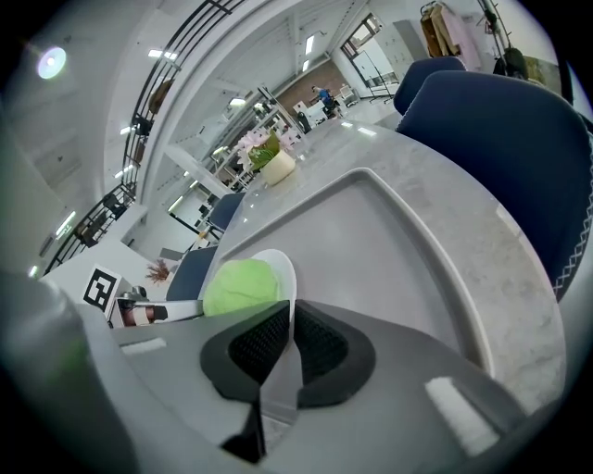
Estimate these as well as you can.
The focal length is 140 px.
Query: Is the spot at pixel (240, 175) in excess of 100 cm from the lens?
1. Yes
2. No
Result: 1
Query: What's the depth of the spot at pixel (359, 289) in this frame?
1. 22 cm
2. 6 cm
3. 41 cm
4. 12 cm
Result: 4
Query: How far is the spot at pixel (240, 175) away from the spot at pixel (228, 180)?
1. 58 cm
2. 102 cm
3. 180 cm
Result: 1
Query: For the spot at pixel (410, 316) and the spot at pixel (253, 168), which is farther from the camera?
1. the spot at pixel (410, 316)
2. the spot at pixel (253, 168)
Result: 2
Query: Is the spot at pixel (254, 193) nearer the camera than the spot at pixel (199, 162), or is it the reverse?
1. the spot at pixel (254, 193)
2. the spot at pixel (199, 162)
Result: 1
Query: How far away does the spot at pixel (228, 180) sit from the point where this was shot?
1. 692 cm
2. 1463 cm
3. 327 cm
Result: 3
